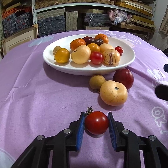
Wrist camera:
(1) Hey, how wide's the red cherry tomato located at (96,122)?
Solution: About 1.2 inches
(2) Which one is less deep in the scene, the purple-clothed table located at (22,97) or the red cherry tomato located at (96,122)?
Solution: The red cherry tomato
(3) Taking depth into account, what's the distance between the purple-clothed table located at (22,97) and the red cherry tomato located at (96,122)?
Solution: About 6.3 inches
